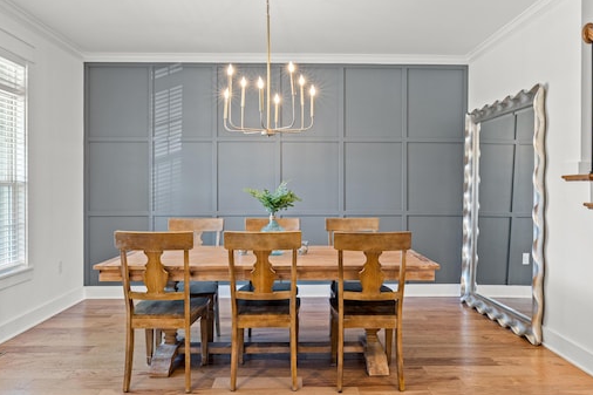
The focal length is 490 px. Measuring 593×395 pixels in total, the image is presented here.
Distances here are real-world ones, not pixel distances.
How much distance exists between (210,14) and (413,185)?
8.81 feet

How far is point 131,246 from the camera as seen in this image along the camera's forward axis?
270 cm

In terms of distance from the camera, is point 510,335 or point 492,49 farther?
point 492,49

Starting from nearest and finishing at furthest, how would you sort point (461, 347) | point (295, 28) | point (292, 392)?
point (292, 392) → point (461, 347) → point (295, 28)

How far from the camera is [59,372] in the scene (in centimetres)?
316

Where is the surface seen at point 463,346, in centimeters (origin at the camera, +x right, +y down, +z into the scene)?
(122, 109, 360)

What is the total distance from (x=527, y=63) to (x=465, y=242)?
73.6 inches

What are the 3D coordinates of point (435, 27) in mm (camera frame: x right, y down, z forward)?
(1216, -1487, 4265)

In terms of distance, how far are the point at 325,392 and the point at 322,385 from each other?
10 cm

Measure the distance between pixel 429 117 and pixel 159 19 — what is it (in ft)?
9.40

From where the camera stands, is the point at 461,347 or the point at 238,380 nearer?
the point at 238,380

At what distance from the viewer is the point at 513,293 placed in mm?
4066

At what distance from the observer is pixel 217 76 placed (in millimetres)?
5203

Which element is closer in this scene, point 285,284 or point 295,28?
point 285,284

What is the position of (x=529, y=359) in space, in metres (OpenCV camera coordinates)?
(1.58, 1.10, 3.33)

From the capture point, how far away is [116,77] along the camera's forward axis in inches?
204

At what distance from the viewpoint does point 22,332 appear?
157 inches

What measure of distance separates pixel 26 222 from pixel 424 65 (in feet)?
13.4

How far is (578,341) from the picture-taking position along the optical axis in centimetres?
321

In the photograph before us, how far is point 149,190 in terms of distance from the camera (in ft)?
17.1

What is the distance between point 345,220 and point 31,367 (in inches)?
94.1

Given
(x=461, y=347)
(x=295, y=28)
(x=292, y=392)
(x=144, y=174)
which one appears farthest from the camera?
(x=144, y=174)

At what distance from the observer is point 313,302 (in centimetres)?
497
